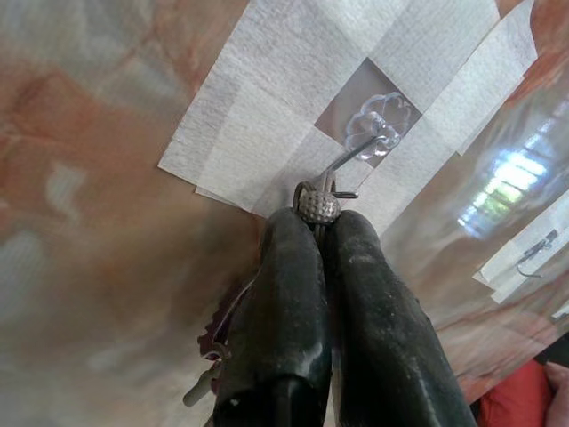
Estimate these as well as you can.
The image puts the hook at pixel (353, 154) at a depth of eleven centimetres.
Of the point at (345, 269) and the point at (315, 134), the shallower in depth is the point at (345, 269).
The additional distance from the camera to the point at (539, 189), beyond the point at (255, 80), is ten centimetres.
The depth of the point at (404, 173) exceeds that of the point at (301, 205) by two centimetres.
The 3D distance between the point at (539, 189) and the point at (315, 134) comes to fifteen centimetres.
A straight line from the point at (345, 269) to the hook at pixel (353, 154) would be five centimetres long.
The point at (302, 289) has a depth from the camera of six centimetres.
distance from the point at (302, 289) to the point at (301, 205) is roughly five centimetres
